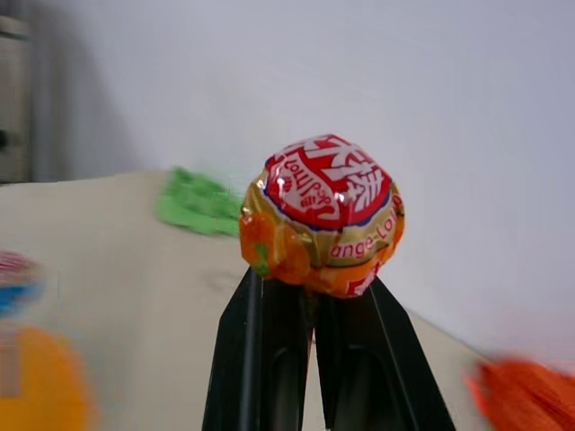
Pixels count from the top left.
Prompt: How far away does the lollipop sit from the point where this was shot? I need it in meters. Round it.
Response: ~0.06 m.

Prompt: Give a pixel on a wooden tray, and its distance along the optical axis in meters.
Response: Not in frame.

